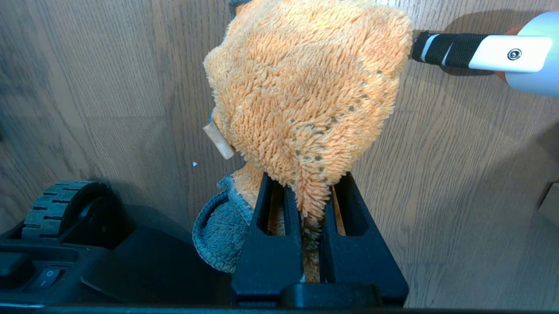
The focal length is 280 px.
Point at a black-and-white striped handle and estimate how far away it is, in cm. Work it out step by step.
Position in the image: (441, 49)
Endpoints: (448, 65), (450, 33)
Size in the image = sqrt((450 - 448)**2 + (65 - 33)**2) = 32 px
True size ~ 3.3 cm
Distance = focal length * true size / size in the image = 280 * 3.3 / 32 = 28.9 cm
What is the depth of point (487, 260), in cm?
53.3
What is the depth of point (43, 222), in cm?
37.4
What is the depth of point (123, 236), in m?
0.52
